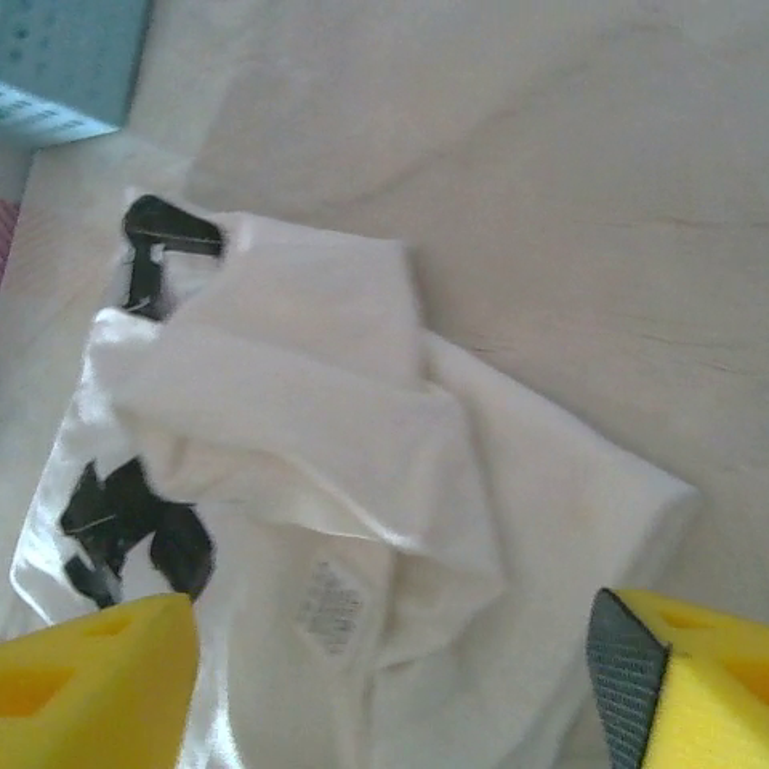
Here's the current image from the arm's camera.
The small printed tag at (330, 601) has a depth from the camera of eight inches.
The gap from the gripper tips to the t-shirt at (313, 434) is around four inches.
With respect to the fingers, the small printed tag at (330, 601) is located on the left.
